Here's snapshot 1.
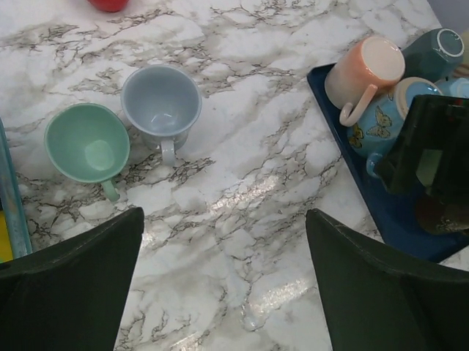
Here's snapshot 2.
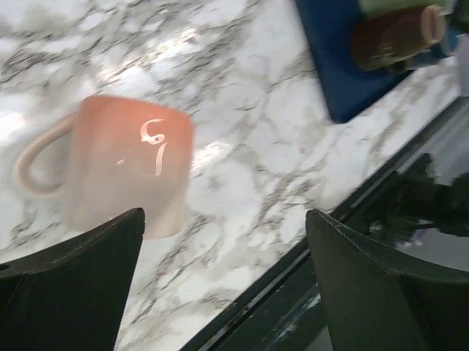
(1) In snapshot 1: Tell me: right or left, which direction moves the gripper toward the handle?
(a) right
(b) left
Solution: (a)
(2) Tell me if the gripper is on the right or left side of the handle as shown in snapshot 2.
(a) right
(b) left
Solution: (a)
